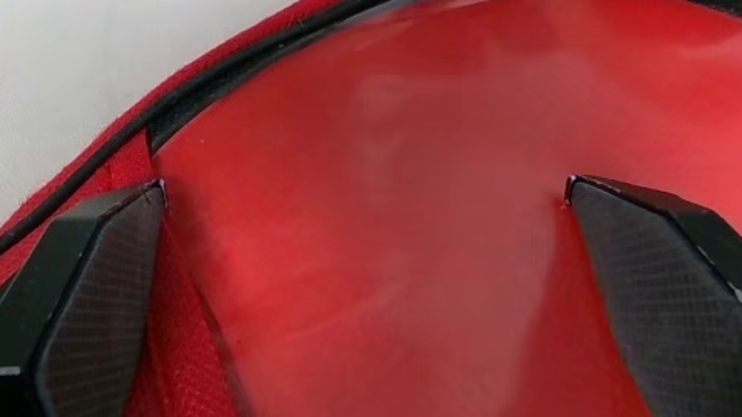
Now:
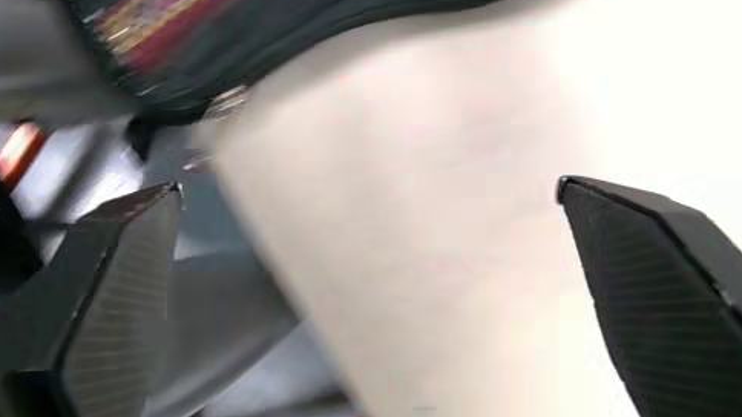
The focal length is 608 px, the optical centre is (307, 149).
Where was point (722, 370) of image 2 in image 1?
on the gripper
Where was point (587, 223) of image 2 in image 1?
on the gripper
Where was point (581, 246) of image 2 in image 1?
on the gripper
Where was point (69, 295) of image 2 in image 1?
on the gripper
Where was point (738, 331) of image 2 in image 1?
on the gripper
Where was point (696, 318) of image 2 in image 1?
on the gripper
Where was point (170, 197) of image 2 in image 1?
on the gripper
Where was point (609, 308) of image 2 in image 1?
on the gripper
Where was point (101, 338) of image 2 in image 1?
on the gripper
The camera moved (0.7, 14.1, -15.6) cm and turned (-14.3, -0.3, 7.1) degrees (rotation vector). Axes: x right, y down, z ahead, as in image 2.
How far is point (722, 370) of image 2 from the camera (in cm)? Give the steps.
In image 1: it moves with the camera, so can't triangulate
Estimated depth: about 6.5 cm
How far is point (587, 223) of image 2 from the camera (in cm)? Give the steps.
In image 1: it moves with the camera, so can't triangulate
Estimated depth: about 9.8 cm
